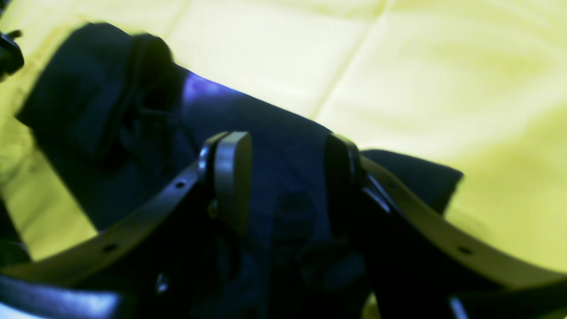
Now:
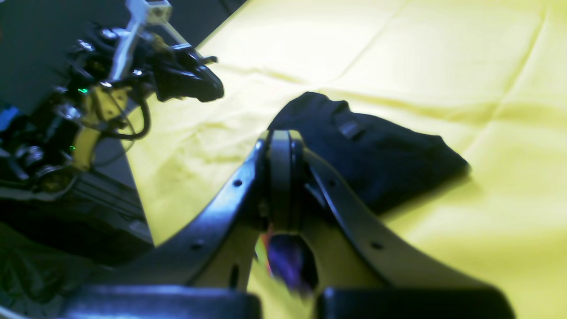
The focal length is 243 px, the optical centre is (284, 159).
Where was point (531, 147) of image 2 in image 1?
[445, 43]
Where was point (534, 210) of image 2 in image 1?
[444, 113]
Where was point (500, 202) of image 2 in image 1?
[412, 108]
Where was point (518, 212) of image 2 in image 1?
[428, 117]
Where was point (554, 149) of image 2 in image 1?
[467, 43]
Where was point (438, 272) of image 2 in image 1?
on the gripper
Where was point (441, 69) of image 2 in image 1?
out of view
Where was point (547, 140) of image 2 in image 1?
[461, 33]
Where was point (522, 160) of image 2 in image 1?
[436, 58]
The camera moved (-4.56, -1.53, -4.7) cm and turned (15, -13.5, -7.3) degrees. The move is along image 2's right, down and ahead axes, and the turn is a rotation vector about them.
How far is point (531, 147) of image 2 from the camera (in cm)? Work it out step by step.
In image 1: (445, 43)
Lens distortion: small
With the camera's turn undone = (445, 43) rotated by (-15, 13.5, 7.3) degrees = (537, 125)
Disparity in y = 125 − 147 = -22 px
Pixels from centre = 125 − 159 = -34 px
Depth = (focal length × move down − pixels from centre × move ahead) ÷ disparity = (243 × (-1.53) − (-34) × (-4.7)) ÷ (-22) = (-371.79 − 159.8) ÷ (-22) = -531.59 ÷ (-22) = 24.2 cm
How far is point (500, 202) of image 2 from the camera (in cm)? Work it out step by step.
In image 1: (412, 108)
Lens distortion: small
With the camera's turn undone = (412, 108) rotated by (-15, 13.5, 7.3) degrees = (497, 193)
Disparity in y = 193 − 202 = -9 px, too small to triangulate
Estimated depth ≈ 21.9 cm
